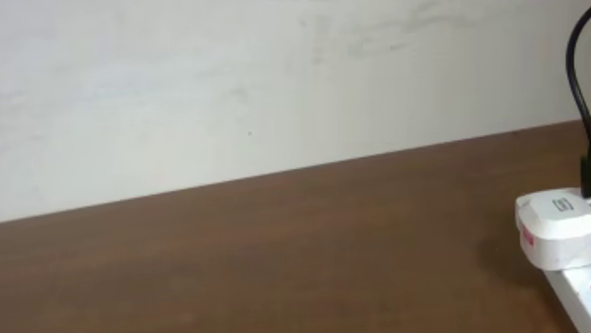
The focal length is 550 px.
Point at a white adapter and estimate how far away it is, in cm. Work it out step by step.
Pixel: (576, 230)
Edges: (575, 190), (588, 262)
Size in pixels = sqrt((588 - 575)^2 + (262 - 190)^2) = 73 px
True size: about 4.6 cm
Depth = focal length * true size / size in pixels = 550 * 4.6 / 73 = 34.7 cm
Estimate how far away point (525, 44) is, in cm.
56.6
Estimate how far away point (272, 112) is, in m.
0.606
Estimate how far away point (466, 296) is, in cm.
37.9
